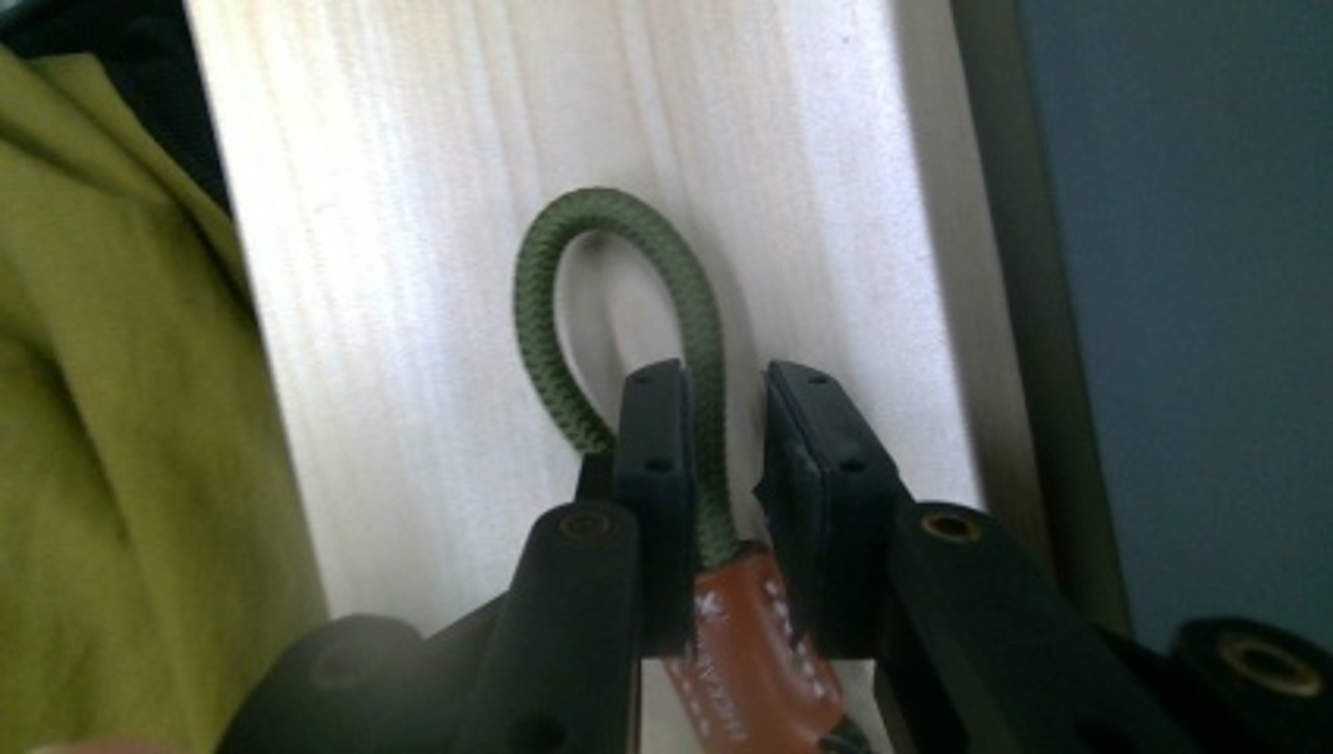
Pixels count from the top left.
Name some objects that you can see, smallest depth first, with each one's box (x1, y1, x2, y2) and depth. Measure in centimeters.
1. green rope loop tool: [512, 188, 739, 569]; 10.7 cm
2. olive green cloth: [0, 47, 324, 754]; 17.5 cm

